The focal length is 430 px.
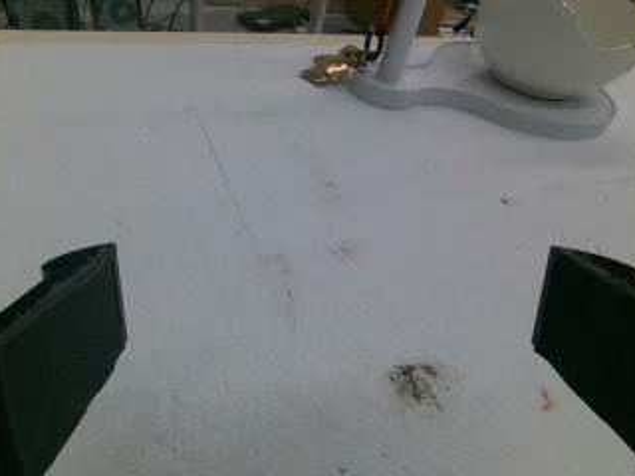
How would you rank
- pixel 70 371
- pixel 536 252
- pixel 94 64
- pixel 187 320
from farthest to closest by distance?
pixel 94 64 > pixel 536 252 > pixel 187 320 > pixel 70 371

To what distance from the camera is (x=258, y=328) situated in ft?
0.60

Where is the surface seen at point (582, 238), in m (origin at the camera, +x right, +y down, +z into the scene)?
(0.161, 0.001, 0.274)

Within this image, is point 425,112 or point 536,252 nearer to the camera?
point 536,252

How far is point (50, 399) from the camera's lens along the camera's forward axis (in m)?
0.06

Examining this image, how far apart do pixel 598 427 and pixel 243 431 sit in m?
0.14

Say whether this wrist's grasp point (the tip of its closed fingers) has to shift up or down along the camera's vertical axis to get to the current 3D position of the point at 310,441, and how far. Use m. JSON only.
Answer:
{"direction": "down", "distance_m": 0.065}

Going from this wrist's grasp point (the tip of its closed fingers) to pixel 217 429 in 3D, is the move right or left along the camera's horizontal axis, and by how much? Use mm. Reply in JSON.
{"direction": "left", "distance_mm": 36}

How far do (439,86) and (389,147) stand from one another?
10.1cm

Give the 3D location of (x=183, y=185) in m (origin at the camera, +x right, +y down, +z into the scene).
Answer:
(-0.075, -0.029, 0.236)

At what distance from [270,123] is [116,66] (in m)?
0.13

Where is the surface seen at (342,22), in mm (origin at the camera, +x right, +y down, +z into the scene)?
(139, -1250, 2508)

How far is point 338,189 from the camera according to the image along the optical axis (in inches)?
10.31

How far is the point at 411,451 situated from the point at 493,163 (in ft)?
0.74

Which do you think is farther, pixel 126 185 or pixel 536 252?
pixel 536 252

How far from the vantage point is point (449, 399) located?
0.580 feet

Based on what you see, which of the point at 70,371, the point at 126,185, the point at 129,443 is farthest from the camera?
the point at 126,185

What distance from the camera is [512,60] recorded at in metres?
0.37

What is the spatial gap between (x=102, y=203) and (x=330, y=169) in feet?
0.45

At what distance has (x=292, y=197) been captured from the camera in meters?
0.25

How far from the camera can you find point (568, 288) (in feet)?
0.29

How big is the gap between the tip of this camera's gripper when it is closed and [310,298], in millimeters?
88

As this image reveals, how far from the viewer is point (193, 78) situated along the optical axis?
32.9 centimetres

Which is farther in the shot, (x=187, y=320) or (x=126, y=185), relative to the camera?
(x=126, y=185)

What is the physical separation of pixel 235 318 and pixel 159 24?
7.113 feet

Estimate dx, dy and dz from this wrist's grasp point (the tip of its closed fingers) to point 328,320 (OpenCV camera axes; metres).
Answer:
(0.003, 0.029, 0.078)

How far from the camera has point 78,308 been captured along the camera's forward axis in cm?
6.6
